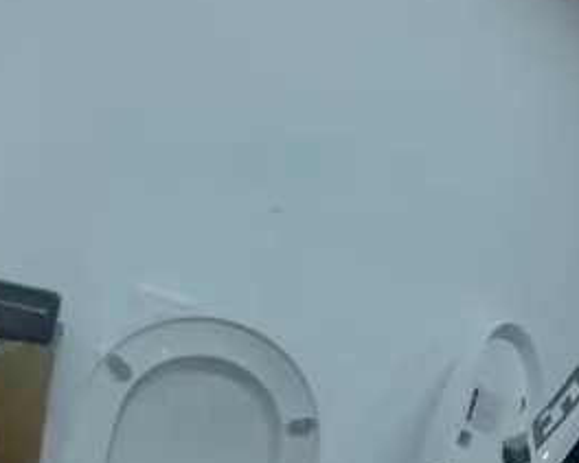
### What's the camera's distance to pixel column 187, row 262?
27.0 inches

### For this image, is pixel column 3, row 378 less than 6 inches away from the camera?
nope

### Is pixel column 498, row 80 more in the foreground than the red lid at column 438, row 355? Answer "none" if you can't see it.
none

### At which pixel can you see any lid, and how far away, in inches? Answer "none" if you can't see it.
column 200, row 415, 15.5 inches

